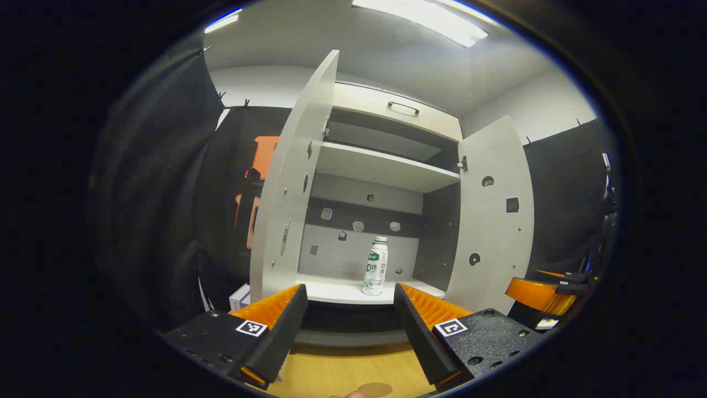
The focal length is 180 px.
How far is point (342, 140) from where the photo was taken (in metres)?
0.702

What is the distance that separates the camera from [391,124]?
53.7 cm

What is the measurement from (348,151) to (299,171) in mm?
252

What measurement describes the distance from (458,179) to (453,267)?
0.329 metres

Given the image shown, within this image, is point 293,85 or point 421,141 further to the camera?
point 293,85

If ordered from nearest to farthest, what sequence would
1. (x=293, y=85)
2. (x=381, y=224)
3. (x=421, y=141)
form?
(x=421, y=141), (x=381, y=224), (x=293, y=85)

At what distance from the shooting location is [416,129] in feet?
1.756

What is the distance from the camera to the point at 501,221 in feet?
1.046

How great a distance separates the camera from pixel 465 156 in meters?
0.490

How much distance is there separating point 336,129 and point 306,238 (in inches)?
19.02

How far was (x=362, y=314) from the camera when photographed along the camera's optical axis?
60.3cm

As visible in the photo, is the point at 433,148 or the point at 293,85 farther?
the point at 293,85

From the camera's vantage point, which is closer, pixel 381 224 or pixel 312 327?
pixel 312 327

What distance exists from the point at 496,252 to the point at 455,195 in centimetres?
28.3

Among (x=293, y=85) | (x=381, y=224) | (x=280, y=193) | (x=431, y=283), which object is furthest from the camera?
(x=293, y=85)

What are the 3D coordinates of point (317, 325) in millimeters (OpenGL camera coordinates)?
(-123, -492, -469)

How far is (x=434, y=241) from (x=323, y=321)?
21.29 inches

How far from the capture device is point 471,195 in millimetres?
449

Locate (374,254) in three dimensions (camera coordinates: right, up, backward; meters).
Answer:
(0.060, -0.163, -0.460)

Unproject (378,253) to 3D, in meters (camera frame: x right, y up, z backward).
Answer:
(0.070, -0.159, -0.457)

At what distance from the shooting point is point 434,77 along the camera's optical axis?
4.446 ft

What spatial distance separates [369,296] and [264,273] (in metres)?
0.398

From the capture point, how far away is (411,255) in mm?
705
